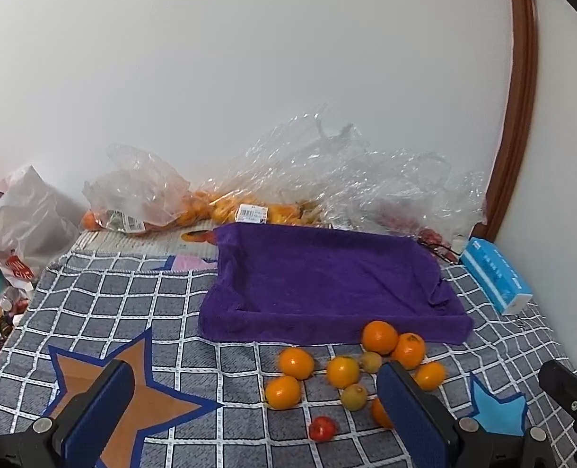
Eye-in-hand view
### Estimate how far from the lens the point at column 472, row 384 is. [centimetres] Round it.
28

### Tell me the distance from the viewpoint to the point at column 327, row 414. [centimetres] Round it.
23

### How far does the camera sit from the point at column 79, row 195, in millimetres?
524

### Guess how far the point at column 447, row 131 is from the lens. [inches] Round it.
23

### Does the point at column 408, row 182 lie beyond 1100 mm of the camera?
no

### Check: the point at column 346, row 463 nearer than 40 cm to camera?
yes

